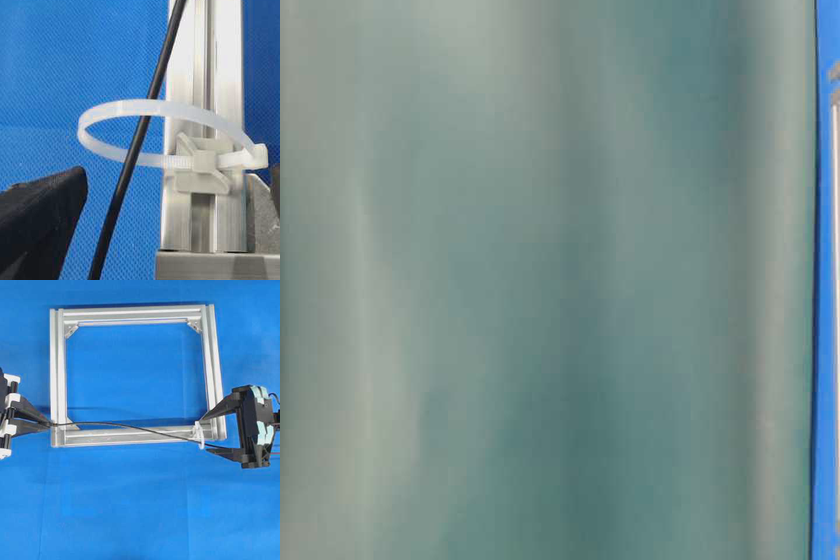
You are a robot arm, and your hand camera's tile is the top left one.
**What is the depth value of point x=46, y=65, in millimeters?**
It's roughly 247 mm from the lens.

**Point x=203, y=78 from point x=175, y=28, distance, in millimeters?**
Straight line: 25 mm.

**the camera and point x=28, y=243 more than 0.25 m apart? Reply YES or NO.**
NO.

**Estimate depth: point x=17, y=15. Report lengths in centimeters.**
It's 25.8 cm away.

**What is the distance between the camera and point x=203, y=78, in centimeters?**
Roughly 21.0 cm from the viewpoint.

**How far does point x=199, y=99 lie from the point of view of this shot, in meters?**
I'd estimate 0.206 m.

